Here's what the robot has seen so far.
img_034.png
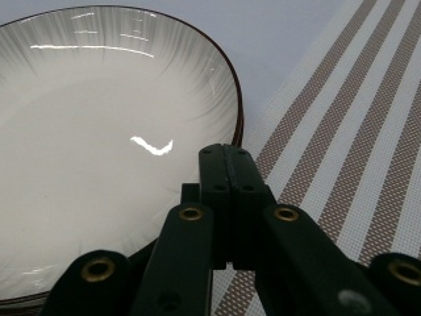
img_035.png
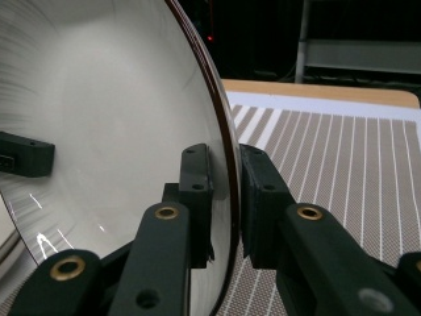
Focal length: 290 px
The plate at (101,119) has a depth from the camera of 0.16 metres.
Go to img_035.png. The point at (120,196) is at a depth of 0.16 metres.
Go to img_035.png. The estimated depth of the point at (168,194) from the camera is 0.08 metres.
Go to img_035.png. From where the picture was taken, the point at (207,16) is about 1.91 metres away.
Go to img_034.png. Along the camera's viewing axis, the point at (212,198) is 0.08 metres out.
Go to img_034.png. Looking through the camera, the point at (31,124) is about 0.18 metres away.
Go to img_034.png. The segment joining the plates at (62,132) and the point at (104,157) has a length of 0.04 metres.
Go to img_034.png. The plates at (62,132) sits 0.18 metres from the camera.
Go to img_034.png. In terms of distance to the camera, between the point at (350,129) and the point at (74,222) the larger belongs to the point at (350,129).
